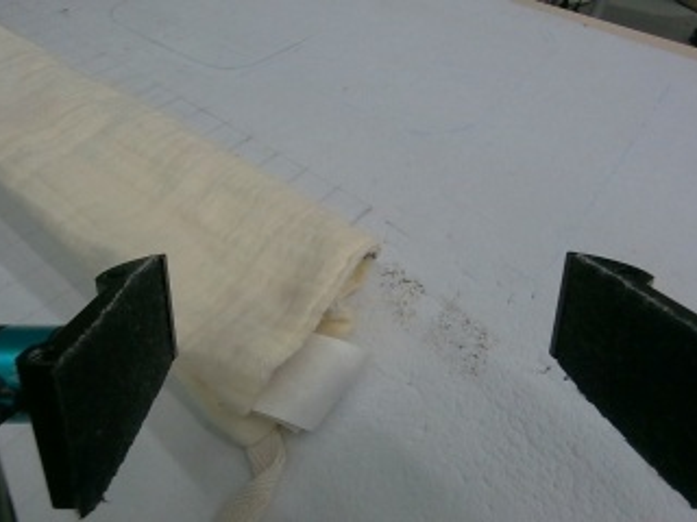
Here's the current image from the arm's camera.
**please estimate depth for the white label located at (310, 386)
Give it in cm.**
15.0 centimeters

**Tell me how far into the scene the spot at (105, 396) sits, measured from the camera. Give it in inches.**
2.7 inches

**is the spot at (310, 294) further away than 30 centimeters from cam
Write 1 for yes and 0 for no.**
0

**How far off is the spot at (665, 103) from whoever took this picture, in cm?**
29.0 centimeters

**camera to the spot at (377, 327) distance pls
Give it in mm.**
174 millimeters

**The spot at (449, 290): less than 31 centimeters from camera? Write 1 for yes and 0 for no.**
1

